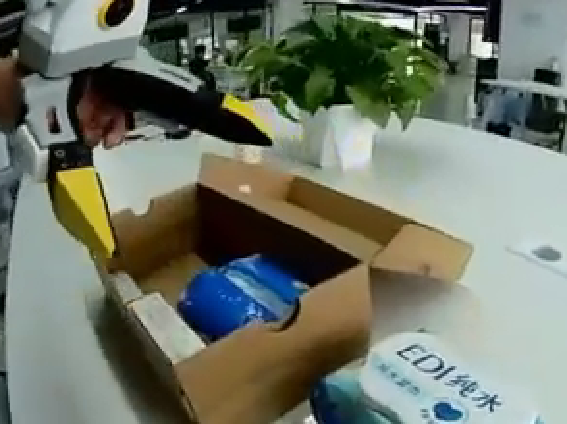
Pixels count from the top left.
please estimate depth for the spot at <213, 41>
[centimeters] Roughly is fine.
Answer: 648 cm
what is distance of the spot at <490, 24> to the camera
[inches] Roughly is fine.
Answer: 207 in
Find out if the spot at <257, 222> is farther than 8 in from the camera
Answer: yes
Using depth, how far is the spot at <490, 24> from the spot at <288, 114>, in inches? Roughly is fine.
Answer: 236 in
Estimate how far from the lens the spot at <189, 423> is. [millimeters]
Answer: 272 mm
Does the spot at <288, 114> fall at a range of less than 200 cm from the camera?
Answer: yes
